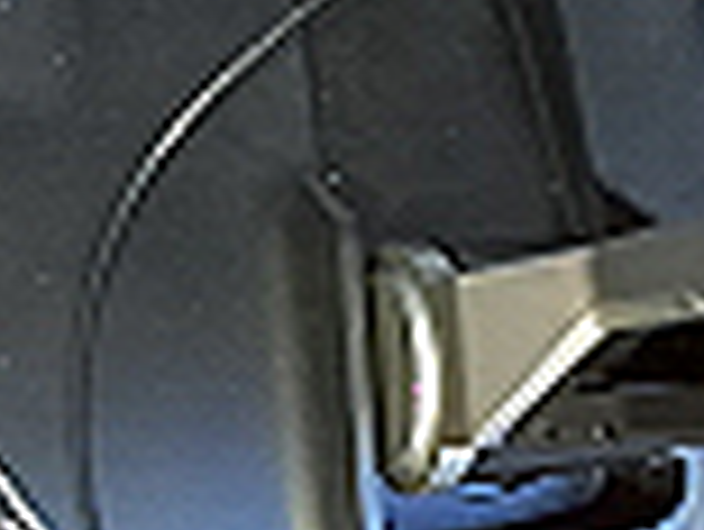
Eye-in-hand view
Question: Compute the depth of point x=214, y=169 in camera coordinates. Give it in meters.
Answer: 0.462m

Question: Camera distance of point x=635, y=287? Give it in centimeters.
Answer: 27.8cm

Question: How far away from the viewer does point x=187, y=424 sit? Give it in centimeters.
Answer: 41.7cm

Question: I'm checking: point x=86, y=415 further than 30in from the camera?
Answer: Nope

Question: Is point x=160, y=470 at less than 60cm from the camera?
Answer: Yep

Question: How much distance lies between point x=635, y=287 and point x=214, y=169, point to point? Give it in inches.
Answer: 10.2in

